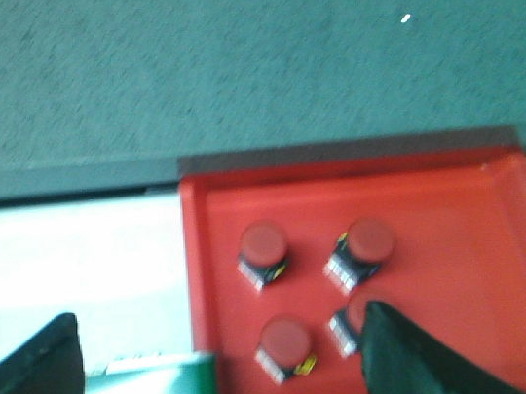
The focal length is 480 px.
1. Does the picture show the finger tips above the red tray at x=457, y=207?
no
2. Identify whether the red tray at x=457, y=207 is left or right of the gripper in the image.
right
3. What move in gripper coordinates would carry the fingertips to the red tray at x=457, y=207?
right: 22.6 cm / down: 8.8 cm / forward: 34.3 cm
